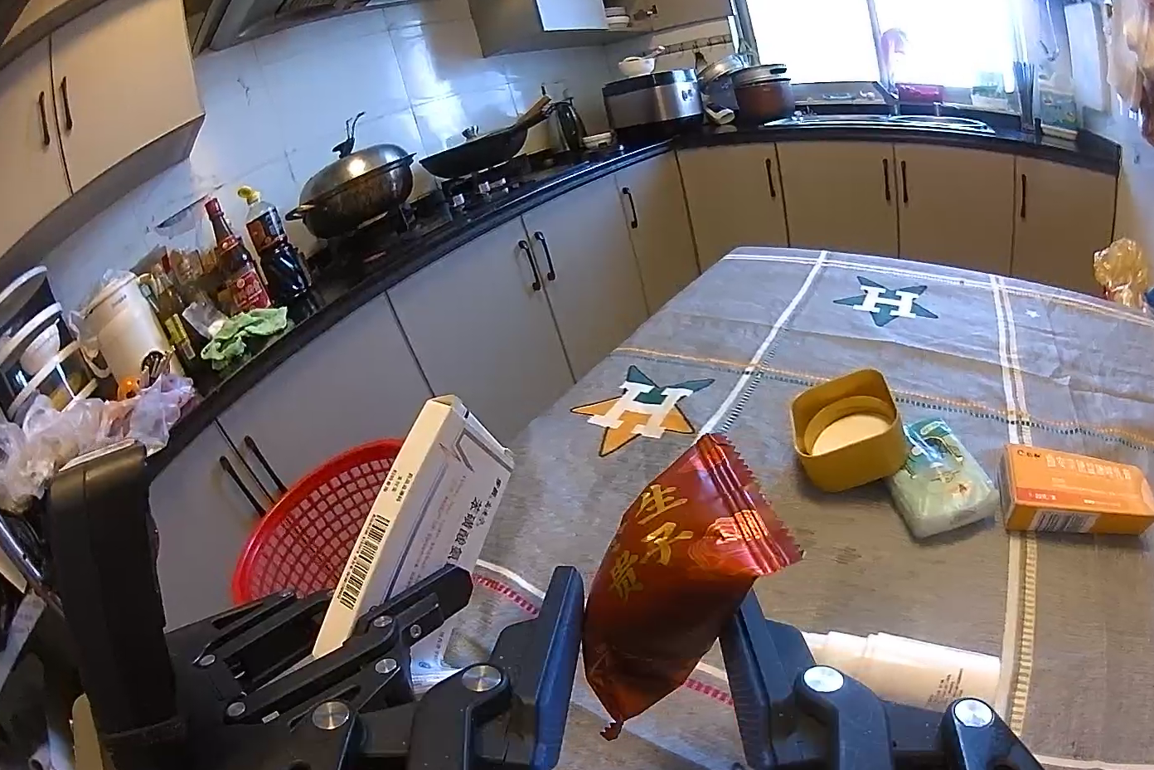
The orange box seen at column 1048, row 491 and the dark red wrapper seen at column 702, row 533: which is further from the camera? The orange box.
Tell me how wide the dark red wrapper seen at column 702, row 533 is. About 0.032 m.
